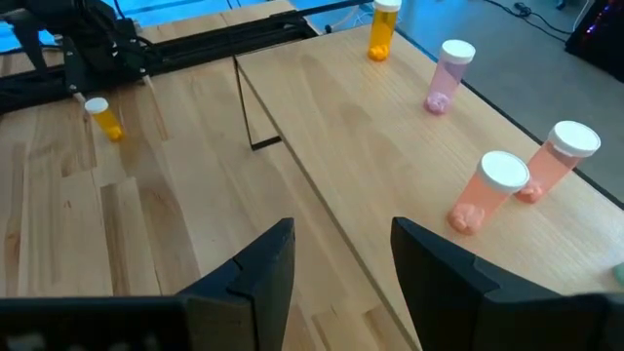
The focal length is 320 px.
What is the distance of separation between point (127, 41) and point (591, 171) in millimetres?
1954

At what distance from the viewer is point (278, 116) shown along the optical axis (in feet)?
0.952

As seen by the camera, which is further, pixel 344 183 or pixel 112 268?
pixel 112 268

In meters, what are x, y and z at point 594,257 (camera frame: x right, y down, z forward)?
(0.187, 0.056, 0.212)

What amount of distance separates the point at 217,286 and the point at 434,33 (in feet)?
8.631

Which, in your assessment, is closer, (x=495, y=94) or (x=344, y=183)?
(x=344, y=183)

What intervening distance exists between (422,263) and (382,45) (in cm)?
30.8

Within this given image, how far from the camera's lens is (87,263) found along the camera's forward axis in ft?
1.148

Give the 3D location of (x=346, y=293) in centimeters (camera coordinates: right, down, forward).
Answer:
(3.1, 12.9, 34.2)

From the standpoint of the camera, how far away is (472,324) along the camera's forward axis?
6.0 cm

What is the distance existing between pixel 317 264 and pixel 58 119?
0.466 metres

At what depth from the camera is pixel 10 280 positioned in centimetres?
33.6

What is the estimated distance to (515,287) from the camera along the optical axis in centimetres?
6.0

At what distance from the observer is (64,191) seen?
40.7 centimetres

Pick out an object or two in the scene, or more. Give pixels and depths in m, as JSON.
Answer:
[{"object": "pink bottle", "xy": [447, 73], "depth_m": 0.266}, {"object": "orange bottle", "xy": [382, 29], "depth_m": 0.323}]

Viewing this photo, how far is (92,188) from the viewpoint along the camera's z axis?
41.1cm

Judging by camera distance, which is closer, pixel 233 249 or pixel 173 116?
pixel 233 249

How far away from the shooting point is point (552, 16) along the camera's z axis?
8.232 ft
